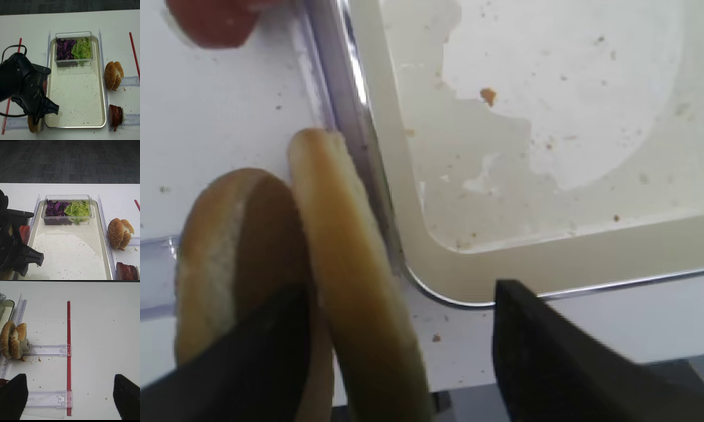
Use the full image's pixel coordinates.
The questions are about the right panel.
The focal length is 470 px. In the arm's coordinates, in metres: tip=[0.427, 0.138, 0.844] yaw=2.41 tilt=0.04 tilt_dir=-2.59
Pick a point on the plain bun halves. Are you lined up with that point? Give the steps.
Plain bun halves: pixel (351, 297)
Where the gripper would land: (402, 315)
Offset right in the image ≈ -0.011 m
Offset up in the image ≈ 0.018 m
Image right, in the arm's axes = (cos(yaw), sin(yaw)) = (cos(2.41), sin(2.41)) = (-0.744, 0.668)
Image up, in the arm's axes = (-sin(yaw), cos(yaw)) = (-0.668, -0.744)
Move = offset right * image right + offset up * image up = -0.011 * (-0.744, 0.668) + 0.018 * (-0.668, -0.744) = (-0.004, -0.021) m
New position = tip + move = (0.427, 0.138) + (-0.004, -0.021) = (0.423, 0.117) m
Length of the move = sqrt((-0.004)^2 + (-0.021)^2) = 0.021 m
Lined up (within 0.02 m)? 0.021 >= 0.02, so no
